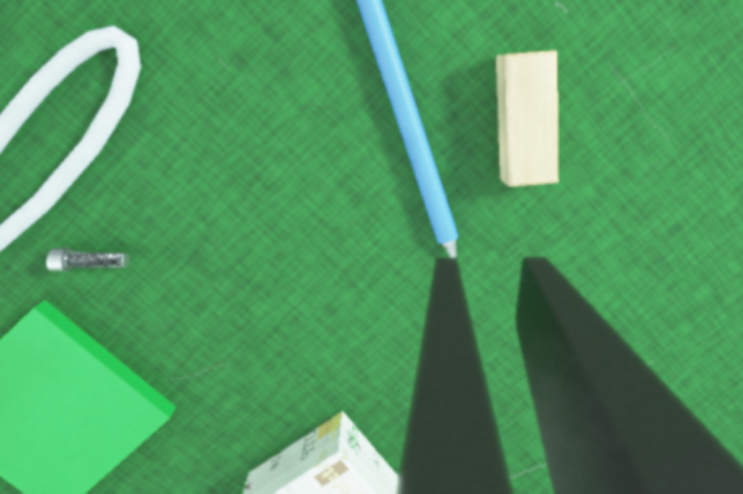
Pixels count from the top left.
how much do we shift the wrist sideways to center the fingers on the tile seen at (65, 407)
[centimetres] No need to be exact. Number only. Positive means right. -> -15
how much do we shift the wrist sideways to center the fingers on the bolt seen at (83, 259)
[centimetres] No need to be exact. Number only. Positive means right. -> -14
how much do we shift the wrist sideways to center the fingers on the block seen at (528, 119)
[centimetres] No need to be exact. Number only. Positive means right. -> +3
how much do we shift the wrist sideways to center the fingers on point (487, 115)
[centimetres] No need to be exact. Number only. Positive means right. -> +2
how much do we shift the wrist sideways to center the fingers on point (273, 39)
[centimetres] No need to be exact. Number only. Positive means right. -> -6
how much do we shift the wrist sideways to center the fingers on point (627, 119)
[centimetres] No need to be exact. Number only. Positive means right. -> +8
